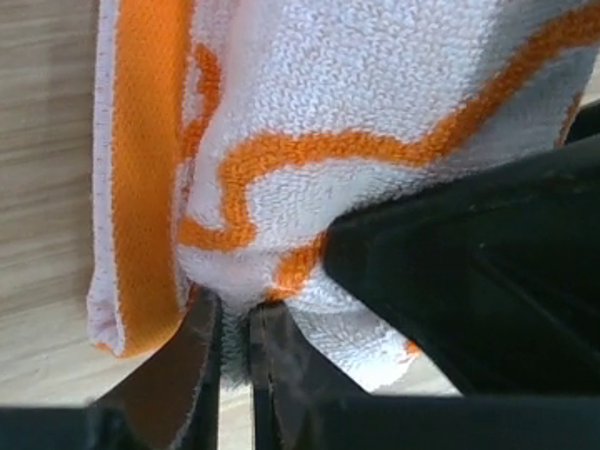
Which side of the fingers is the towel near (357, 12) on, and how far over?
Right by 1.9 centimeters.

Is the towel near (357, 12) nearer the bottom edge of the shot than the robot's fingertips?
No.

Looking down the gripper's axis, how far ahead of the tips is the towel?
1.0 centimeters.

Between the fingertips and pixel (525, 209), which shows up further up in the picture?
Pixel (525, 209).

